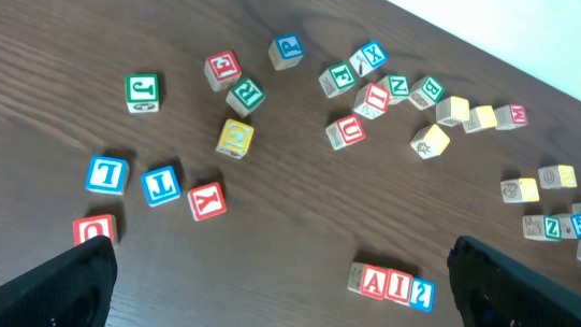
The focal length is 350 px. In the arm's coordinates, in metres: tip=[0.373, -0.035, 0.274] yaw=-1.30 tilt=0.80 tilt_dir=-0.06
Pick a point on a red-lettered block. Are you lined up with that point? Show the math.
Red-lettered block: at (206, 198)
Spot straight below the gripper: (189, 243)
Gap right in the image: about 0.011 m
Gap up in the image: about 0.042 m
Image right, in the arm's axes = (cos(yaw), sin(yaw)) = (cos(-1.30), sin(-1.30)) = (0.267, -0.964)
Image up, in the arm's axes = (-sin(yaw), cos(yaw)) = (0.964, 0.267)
Move = gap right * image right + gap up * image up = 0.011 * (0.267, -0.964) + 0.042 * (0.964, 0.267) = (0.043, 0.001) m
Goal = tip + move = (0.373, -0.035) + (0.043, 0.001) = (0.416, -0.034) m
Distance to move = sqrt(0.043^2 + 0.001^2) = 0.043 m
Lined up (within 0.02 m)? 0.043 >= 0.02, so no
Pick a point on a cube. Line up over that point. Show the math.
Cube: at (237, 131)
Spot straight below the gripper: (189, 243)
Gap right in the image: about 0.037 m
Gap up in the image: about 0.111 m
Image right, in the arm's axes = (cos(yaw), sin(yaw)) = (cos(-1.30), sin(-1.30)) = (0.267, -0.964)
Image up, in the arm's axes = (-sin(yaw), cos(yaw)) = (0.964, 0.267)
Move = gap right * image right + gap up * image up = 0.037 * (0.267, -0.964) + 0.111 * (0.964, 0.267) = (0.117, -0.006) m
Goal = tip + move = (0.373, -0.035) + (0.117, -0.006) = (0.490, -0.041) m
Distance to move = sqrt(0.117^2 + (-0.006)^2) = 0.117 m
Lined up before moving (within 0.02 m)? 0.117 >= 0.02, so no
